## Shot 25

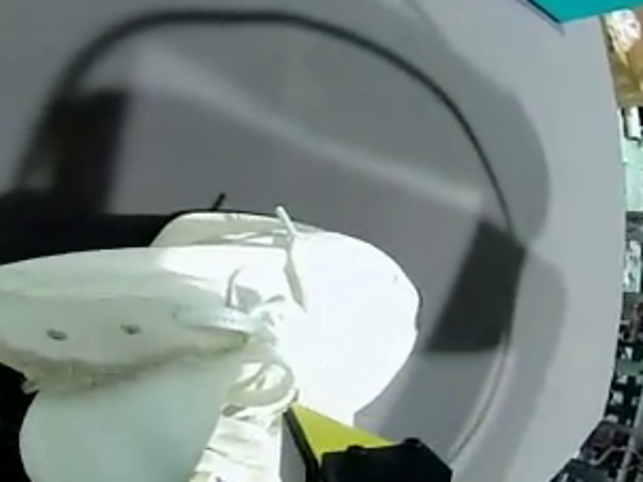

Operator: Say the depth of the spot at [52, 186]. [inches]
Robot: About 6.2 in.
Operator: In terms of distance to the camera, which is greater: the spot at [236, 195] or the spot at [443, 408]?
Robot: The spot at [443, 408].
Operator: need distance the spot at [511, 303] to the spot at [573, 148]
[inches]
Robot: About 9.2 in.
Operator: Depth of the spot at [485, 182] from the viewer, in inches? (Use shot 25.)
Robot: About 13.5 in.
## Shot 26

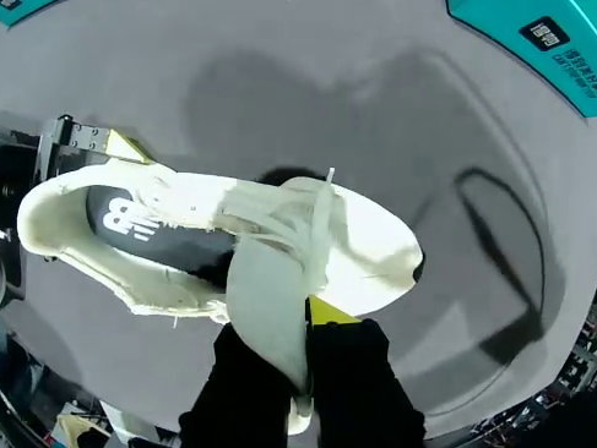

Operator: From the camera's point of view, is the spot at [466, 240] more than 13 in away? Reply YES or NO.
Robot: NO.
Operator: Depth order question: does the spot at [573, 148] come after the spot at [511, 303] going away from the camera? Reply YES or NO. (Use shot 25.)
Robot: YES.
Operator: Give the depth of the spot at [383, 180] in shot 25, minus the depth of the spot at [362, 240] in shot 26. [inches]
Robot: 4.3 in.
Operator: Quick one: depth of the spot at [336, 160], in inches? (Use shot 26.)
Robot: About 8.3 in.
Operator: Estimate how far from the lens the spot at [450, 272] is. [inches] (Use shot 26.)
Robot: About 9.2 in.
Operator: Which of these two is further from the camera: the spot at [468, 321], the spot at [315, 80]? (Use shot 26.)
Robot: The spot at [468, 321].
